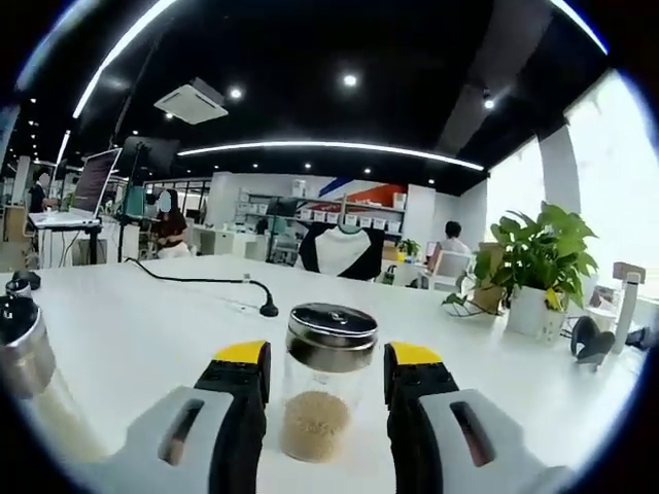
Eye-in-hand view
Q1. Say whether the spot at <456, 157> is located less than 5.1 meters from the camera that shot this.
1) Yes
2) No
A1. 1

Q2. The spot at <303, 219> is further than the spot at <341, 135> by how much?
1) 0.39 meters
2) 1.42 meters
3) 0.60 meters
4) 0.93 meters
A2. 2

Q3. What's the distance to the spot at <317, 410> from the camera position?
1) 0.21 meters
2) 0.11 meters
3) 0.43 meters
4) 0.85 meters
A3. 2

